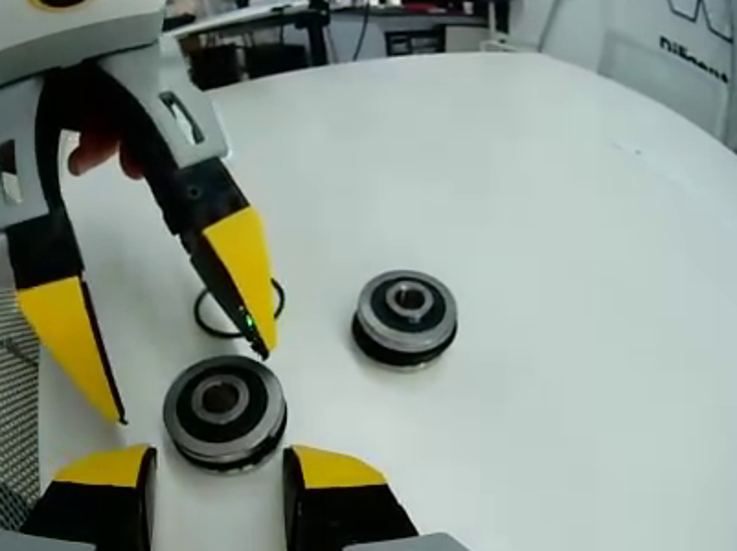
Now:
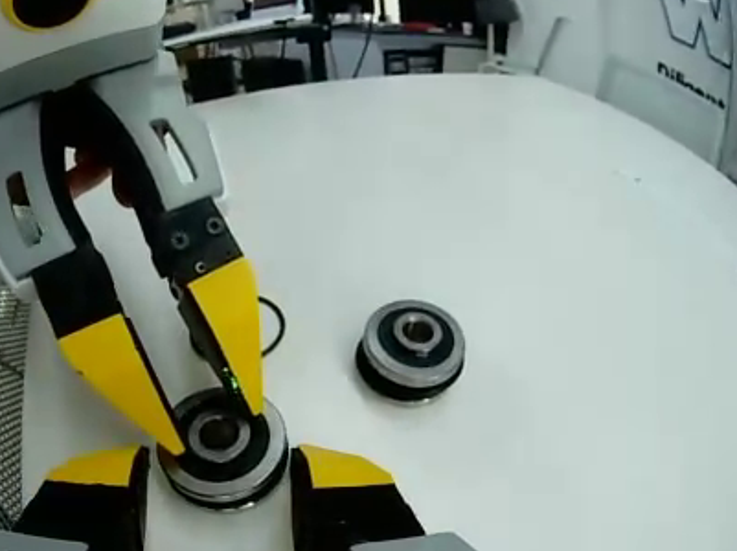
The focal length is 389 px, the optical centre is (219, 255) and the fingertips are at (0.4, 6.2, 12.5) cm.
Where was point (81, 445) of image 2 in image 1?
[91, 442]
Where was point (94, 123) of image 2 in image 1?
[104, 96]
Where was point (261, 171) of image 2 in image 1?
[263, 153]
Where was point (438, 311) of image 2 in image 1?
[430, 279]
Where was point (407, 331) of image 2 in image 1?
[399, 299]
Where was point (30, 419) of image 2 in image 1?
[44, 411]
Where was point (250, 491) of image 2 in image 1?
[251, 450]
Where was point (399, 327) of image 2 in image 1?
[392, 296]
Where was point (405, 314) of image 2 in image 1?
[397, 284]
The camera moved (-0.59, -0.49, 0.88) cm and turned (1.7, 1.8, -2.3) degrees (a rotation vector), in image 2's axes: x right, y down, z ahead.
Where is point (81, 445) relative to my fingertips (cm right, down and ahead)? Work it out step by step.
Match in image 1: (91, 442)
Lens distortion: too large to triangulate
Depth by eye: about 13.2 cm
Right of the camera: about -5.4 cm
Down from the camera: about 7.4 cm
From the fingertips = (right, down, depth) - fingertips = (-5.4, 7.4, 13.2) - (0.4, 6.2, 12.5) = (-5.8, 1.2, 0.7) cm
If I closed now, would that point be between the fingertips? no
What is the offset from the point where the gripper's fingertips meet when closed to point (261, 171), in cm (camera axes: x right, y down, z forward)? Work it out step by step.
Match in image 1: (263, 153)
Lens distortion: small
Corrected for the turn = (263, 153) rotated by (-1.7, -1.8, 2.3) degrees = (254, 167)
Shift in x = 254 - 261 = -7 px, too small to triangulate
Depth by eye: about 31.0 cm
Right of the camera = (x - centre x) * depth / focal length = (261 - 219) * 31.0 / 389 = 3.3 cm
Down from the camera = (y - centre y) * depth / focal length = (171 - 255) * 31.0 / 389 = -6.7 cm
From the fingertips = (right, down, depth) - fingertips = (3.3, -6.7, 31.0) - (0.4, 6.2, 12.5) = (2.9, -12.9, 18.5) cm
If I closed now, would that point be between the fingertips? no
